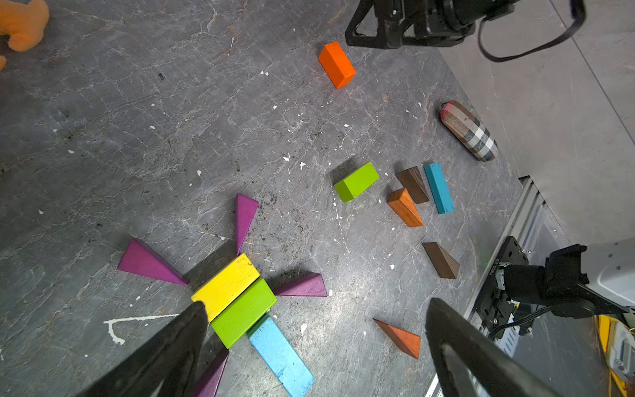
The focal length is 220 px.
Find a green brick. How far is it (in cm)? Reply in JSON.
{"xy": [232, 323], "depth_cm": 21.5}
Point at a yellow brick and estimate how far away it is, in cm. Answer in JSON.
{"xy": [217, 294], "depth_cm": 21.5}
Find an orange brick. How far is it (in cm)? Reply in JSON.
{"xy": [336, 64], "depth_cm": 35.5}
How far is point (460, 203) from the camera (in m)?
0.447
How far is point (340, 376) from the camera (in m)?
0.272
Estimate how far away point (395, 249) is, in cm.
35.2
